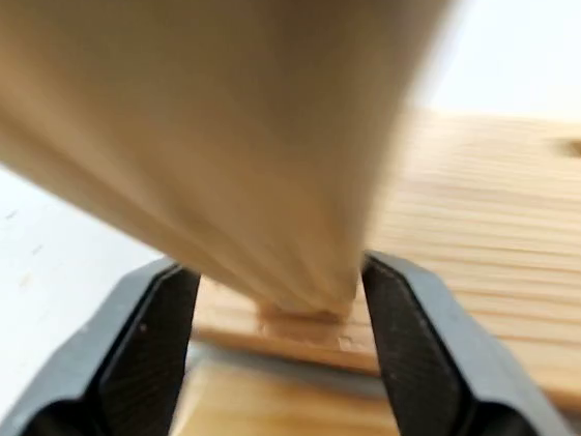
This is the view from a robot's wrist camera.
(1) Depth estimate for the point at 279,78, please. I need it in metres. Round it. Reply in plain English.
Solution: Seen from the camera, the point at 279,78 lies at a depth of 0.04 metres.
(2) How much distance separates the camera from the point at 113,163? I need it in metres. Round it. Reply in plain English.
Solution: Along the camera's viewing axis, the point at 113,163 is 0.05 metres out.
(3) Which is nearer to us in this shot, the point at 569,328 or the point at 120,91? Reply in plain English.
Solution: From the camera's viewpoint, the closer of the point at 569,328 and the point at 120,91 is the point at 120,91.
